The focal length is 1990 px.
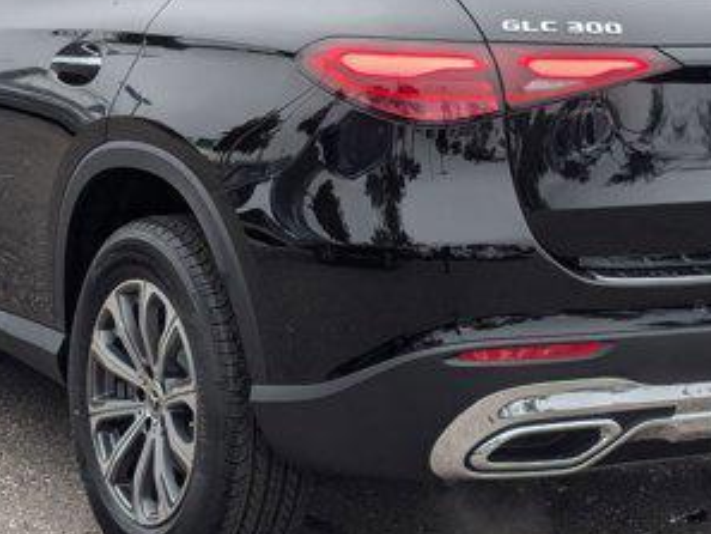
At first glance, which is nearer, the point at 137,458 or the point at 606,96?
the point at 606,96

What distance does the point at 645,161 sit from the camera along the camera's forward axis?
375cm

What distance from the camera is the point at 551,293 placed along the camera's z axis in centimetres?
368

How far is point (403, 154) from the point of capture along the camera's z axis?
366 cm

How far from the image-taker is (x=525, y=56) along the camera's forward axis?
12.1 feet

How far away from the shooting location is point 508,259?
12.0 feet

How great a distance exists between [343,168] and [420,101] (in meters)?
0.20

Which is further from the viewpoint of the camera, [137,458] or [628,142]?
[137,458]

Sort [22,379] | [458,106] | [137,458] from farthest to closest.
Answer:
[22,379], [137,458], [458,106]

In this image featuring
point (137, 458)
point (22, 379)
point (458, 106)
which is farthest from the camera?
point (22, 379)

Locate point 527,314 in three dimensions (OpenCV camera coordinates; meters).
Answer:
(0.32, 0.09, 3.68)

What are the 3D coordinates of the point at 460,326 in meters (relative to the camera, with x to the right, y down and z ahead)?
(0.19, 0.11, 3.66)

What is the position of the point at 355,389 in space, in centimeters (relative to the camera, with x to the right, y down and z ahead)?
(0, 23, 375)

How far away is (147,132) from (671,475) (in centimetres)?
180

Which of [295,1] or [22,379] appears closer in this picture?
[295,1]

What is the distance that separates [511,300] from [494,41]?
480 millimetres

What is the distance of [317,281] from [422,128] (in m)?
0.36

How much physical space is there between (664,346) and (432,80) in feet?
2.16

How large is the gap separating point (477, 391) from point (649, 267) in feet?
1.37

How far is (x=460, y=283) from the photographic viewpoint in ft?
12.0

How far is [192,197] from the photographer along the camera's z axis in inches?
158

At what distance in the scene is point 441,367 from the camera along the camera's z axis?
12.0ft

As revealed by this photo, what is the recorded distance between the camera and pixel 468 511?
4822 mm
